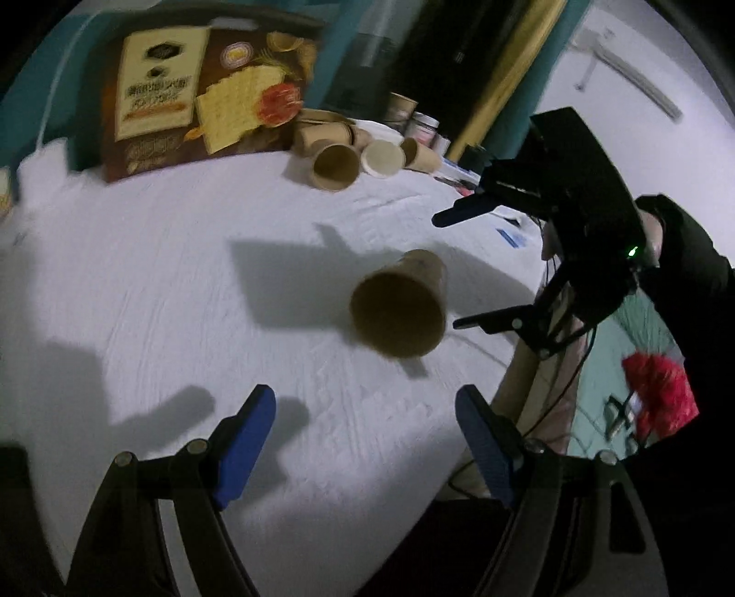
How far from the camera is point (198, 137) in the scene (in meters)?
0.298

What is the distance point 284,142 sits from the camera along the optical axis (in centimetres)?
42.0

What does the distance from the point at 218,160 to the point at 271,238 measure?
0.217 meters

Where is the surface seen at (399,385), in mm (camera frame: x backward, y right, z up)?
(-213, 28, -56)

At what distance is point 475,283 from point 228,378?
0.310 meters

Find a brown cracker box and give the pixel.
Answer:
(193, 96)

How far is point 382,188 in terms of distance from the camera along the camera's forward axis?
442 mm

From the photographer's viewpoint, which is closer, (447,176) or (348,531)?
(348,531)

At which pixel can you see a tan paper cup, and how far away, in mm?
[399, 312], 242 mm

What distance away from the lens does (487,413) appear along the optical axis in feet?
0.285

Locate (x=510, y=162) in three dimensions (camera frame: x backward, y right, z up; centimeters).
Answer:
(-18.2, 11.8, 12.2)

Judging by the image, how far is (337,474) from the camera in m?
0.153

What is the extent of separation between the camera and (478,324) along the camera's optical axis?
0.193m

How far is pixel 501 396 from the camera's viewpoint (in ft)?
3.913

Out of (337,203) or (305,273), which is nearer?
(305,273)

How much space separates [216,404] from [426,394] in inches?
6.15

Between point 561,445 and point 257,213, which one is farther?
point 561,445

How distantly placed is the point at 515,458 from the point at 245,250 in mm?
259

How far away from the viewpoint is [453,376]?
23.7 centimetres
